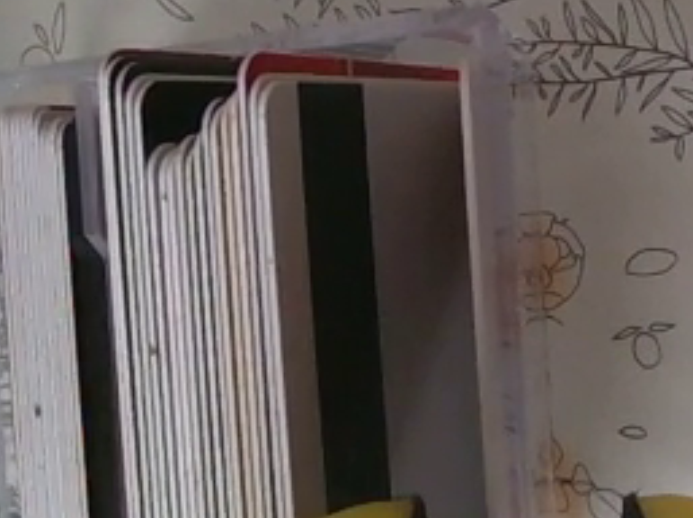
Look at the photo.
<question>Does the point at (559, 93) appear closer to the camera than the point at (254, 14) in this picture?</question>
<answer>Yes</answer>
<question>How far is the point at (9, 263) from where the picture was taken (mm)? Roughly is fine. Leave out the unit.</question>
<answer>148</answer>
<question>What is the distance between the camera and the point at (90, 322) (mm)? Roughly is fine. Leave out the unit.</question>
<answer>147</answer>
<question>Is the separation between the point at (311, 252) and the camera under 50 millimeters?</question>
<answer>No</answer>
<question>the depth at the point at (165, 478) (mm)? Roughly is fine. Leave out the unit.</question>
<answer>104</answer>
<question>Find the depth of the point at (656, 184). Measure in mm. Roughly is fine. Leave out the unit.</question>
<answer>159</answer>
